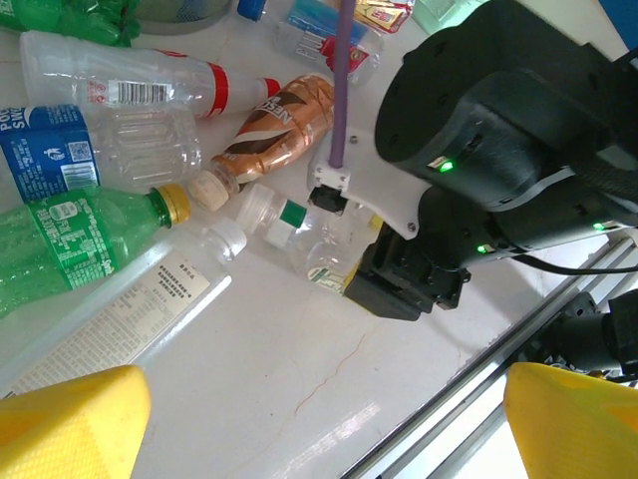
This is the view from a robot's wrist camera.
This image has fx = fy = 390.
**Which is the closer of the plastic bottle at [67, 70] and the green bottle at [63, 241] to the gripper's fingertips?**
green bottle

**do the fingertips overshoot the copper-wrapped bottle at [295, 117] when the gripper goes 570mm forward? (Y/N)**
Y

**To place the copper-wrapped bottle at [295, 117] at the plastic bottle at [67, 70], which direction across the image would it travel, left or right?**
left

**The copper-wrapped bottle at [295, 117] won't move. To reach it, does the green bottle at [63, 241] go up or down in the image?**
up

